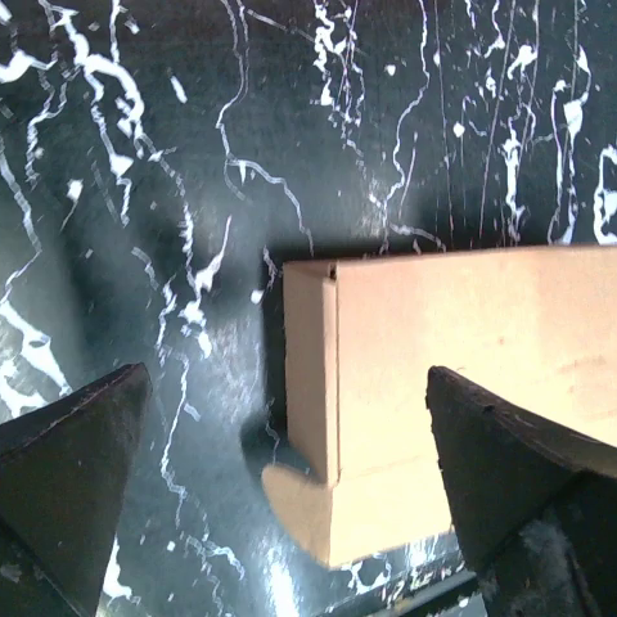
remaining end effector advance to the paper box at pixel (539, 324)	0.068 m
the paper box lateral position vs fingertips	0.119 m to the right
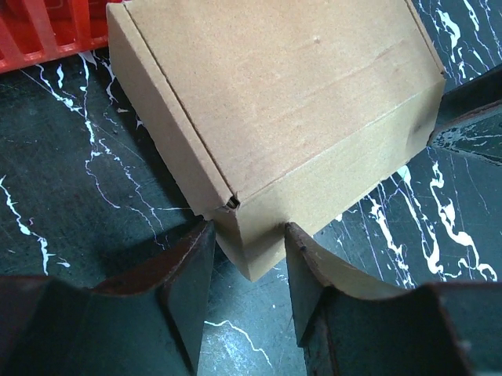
remaining end effector advance to the box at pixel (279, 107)	0.039 m
the basket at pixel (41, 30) lateral position vs fingertips	0.079 m to the left
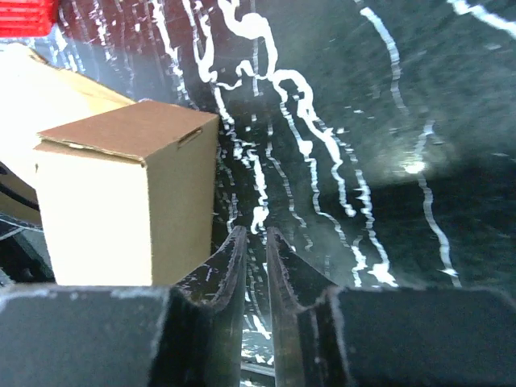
remaining end effector advance to the box at pixel (126, 173)	0.006 m
the basket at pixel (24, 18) lateral position vs fingertips	0.284 m to the left
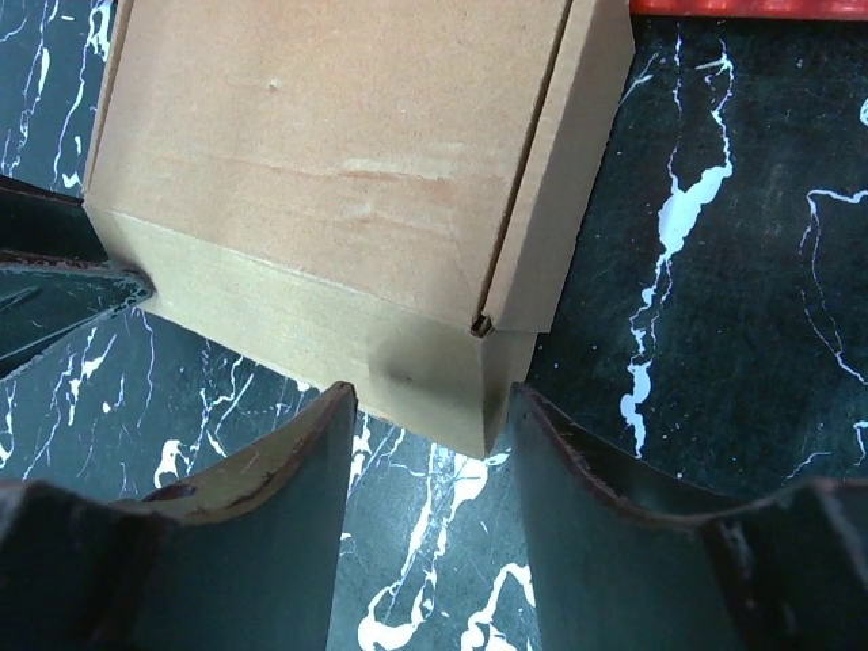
remaining end effector advance to the box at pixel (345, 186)	0.043 m
the box lateral position vs fingertips	0.024 m to the left
